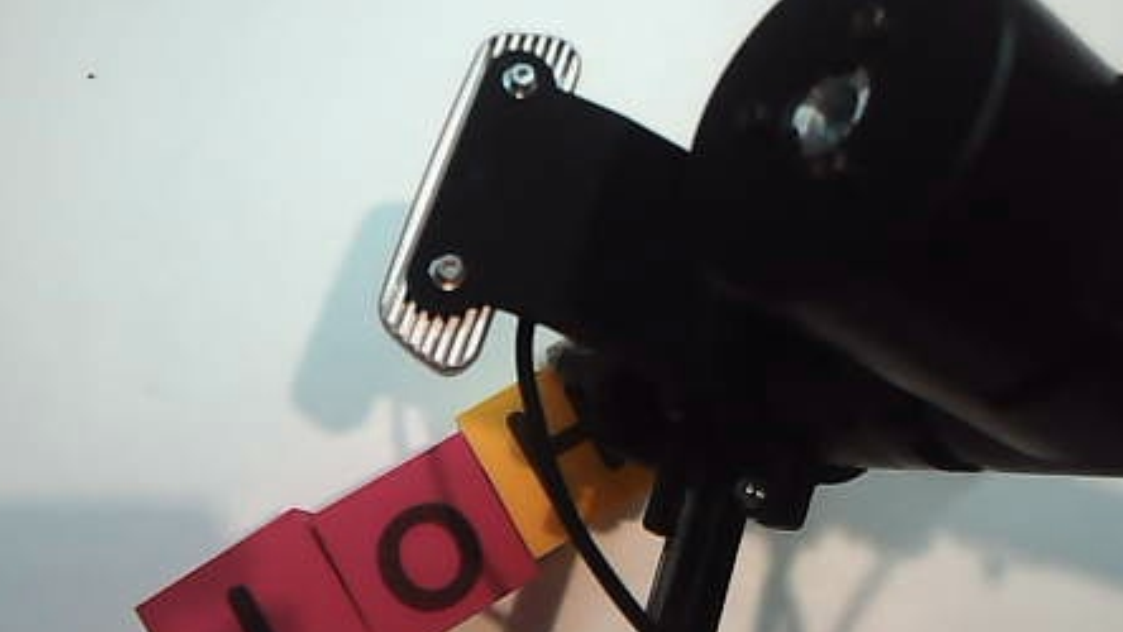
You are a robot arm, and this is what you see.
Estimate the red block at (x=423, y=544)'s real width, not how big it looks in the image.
The span of the red block at (x=423, y=544) from edge to edge is 5.1 cm.

